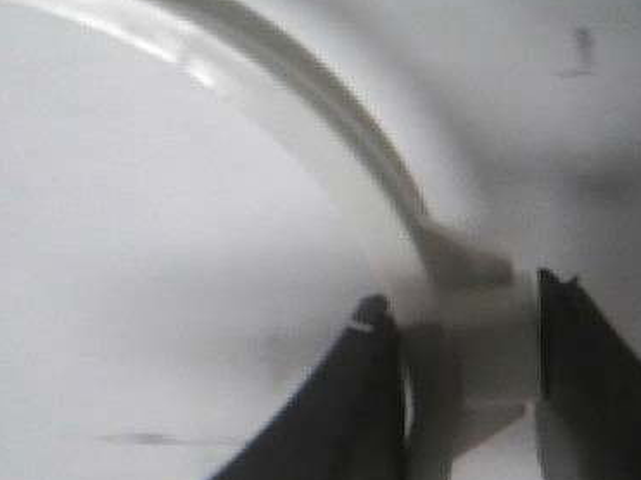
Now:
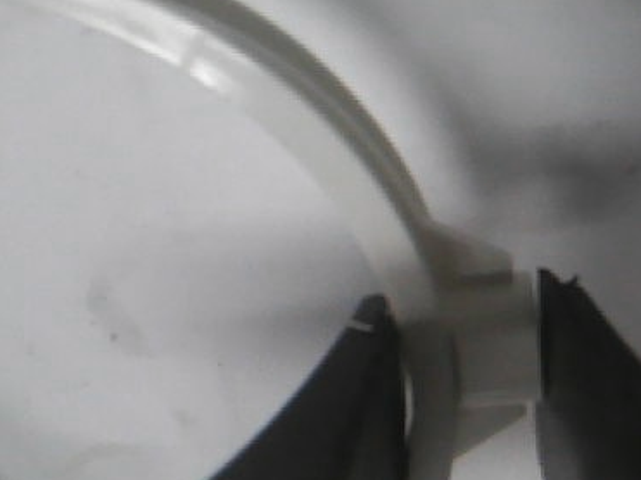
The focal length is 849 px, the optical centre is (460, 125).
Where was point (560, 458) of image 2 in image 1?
on the gripper
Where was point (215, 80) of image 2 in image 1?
moved
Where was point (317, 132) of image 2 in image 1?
moved
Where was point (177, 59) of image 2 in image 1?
moved
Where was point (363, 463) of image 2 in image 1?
on the gripper
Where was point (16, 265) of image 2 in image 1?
out of view
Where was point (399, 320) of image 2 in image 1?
on the gripper
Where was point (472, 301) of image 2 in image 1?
moved
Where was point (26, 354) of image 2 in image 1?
out of view
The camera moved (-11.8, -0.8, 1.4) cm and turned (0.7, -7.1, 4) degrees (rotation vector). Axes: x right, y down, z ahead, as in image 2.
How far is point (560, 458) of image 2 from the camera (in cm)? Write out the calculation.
Same point in image 1: it moves with the camera, so can't triangulate
Depth by eye ≈ 9.9 cm
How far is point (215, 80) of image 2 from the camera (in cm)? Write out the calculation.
Same point in image 1: it moved, so can't triangulate
Depth by eye ≈ 10.2 cm
